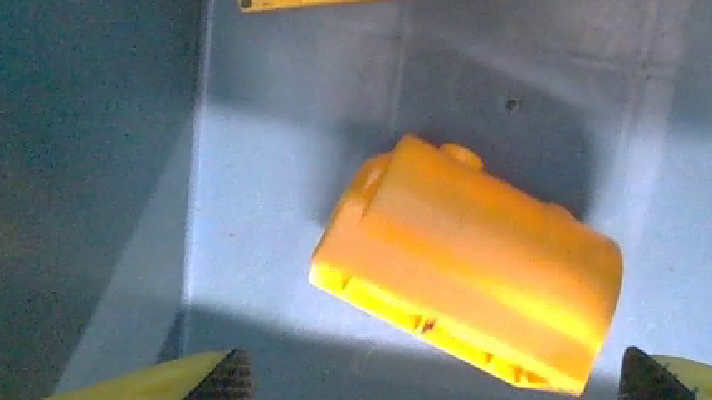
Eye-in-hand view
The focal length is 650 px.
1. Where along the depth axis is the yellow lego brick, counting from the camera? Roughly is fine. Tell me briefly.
The distance between the lens and the yellow lego brick is 4 inches.
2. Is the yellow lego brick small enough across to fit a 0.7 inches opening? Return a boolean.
false
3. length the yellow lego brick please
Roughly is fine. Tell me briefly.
Physically, the yellow lego brick is about 2 inches in length.
